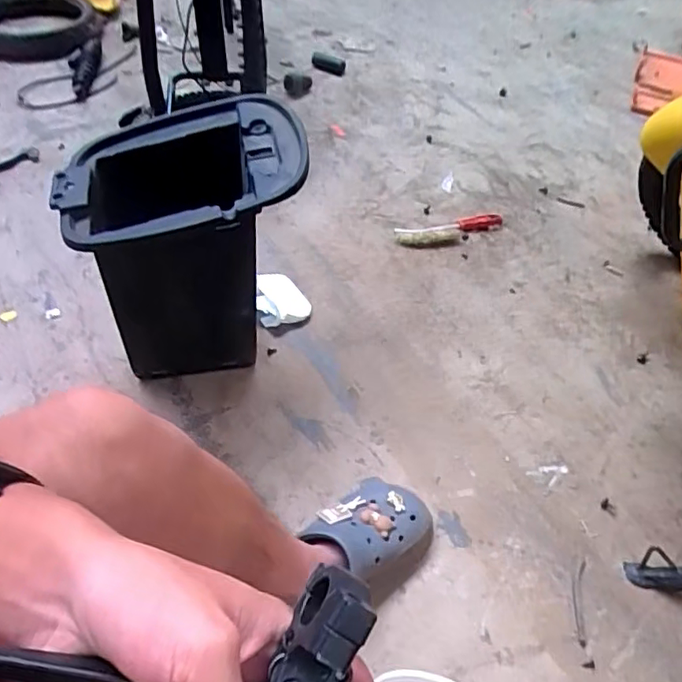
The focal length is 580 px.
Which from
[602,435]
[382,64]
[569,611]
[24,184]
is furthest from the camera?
[382,64]

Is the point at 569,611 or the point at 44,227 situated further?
the point at 44,227

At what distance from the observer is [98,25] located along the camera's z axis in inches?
59.11

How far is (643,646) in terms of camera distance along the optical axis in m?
0.69

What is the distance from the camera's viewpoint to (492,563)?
0.74 m

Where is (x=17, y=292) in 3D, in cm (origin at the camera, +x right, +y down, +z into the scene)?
(-54.2, -8.1, 97.3)

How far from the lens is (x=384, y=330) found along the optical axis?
972 mm

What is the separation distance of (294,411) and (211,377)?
14.3 cm

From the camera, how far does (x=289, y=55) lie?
1461mm

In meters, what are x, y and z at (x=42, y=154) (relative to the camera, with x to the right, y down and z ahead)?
(-0.617, -0.386, 1.200)

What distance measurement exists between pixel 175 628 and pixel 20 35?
1.73 meters

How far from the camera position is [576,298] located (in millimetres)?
1056

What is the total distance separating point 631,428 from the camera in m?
0.89

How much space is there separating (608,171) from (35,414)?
1.28 metres

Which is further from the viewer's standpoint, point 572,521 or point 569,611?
point 572,521

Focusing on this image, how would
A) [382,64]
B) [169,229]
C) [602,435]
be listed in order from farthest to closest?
[382,64] > [602,435] > [169,229]

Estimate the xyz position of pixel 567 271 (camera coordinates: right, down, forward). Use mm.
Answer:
(428, -132, 1097)

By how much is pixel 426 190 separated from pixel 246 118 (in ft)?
1.82

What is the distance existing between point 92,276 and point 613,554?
0.91m

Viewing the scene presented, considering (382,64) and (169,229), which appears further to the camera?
(382,64)

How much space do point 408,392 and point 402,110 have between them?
2.525 ft

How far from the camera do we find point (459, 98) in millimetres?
1381

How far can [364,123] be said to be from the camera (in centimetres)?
124.4
